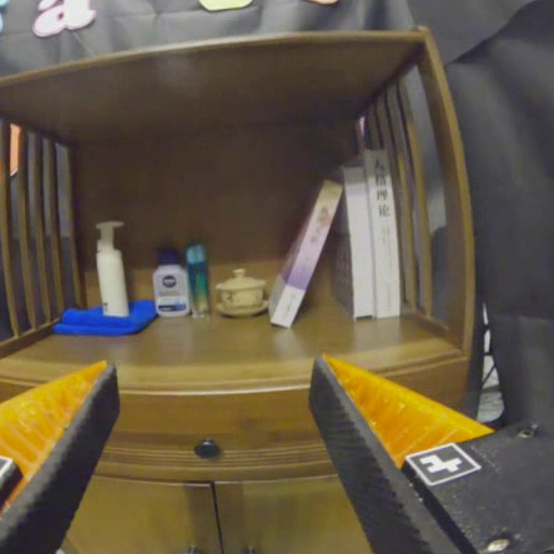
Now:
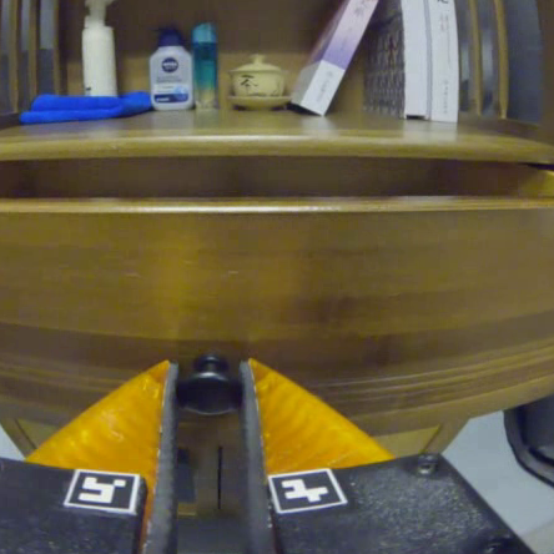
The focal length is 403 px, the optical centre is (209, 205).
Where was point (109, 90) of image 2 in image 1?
[122, 307]
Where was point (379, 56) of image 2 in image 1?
[336, 262]
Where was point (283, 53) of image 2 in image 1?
[260, 260]
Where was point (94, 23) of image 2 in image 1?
[105, 246]
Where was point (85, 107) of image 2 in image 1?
[106, 325]
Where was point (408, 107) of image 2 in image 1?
[358, 311]
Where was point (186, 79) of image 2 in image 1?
[183, 292]
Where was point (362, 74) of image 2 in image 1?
[328, 268]
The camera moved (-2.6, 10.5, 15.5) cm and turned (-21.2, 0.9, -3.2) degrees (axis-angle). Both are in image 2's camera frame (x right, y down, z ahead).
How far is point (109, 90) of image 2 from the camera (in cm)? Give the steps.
In image 1: (122, 307)
Lens distortion: too large to triangulate
Depth ≈ 50.4 cm
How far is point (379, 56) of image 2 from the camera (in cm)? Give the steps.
In image 1: (336, 262)
Lens distortion: too large to triangulate
Depth ≈ 45.2 cm
